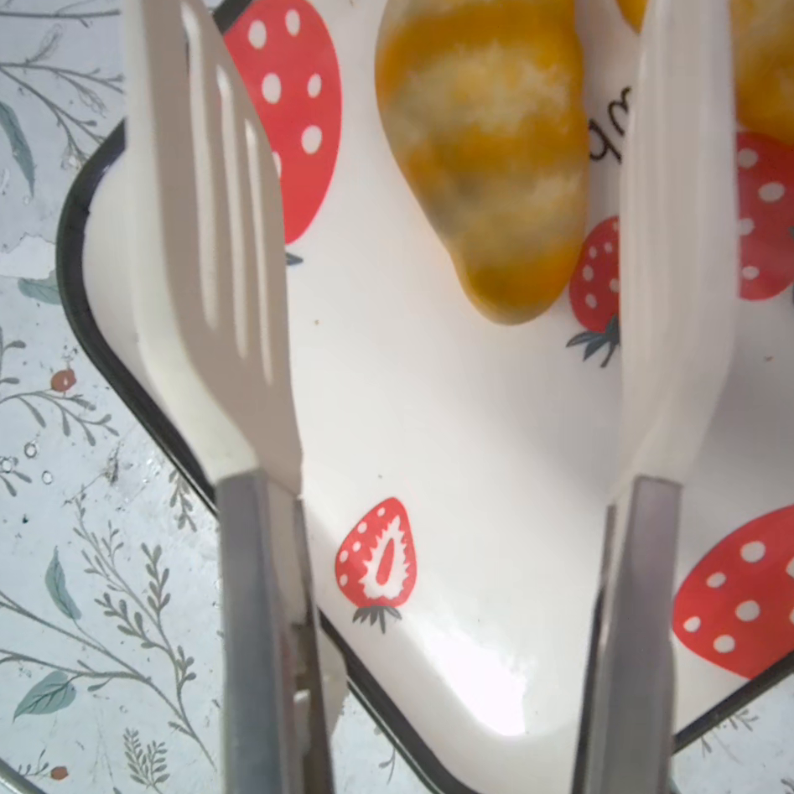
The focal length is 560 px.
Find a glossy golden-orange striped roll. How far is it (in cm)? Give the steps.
Location: (477, 59)
Edge pixels: (392, 152), (587, 136)
Span in pixels = √((587 − 392)² + (152 − 136)²) = 196 px
Physical span ≈ 5.4 cm
Depth = focal length × physical span / span in pixels = 560 × 5.4 / 196 = 15.4 cm
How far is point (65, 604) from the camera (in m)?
0.23
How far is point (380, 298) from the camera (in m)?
0.20
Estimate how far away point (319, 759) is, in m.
0.07
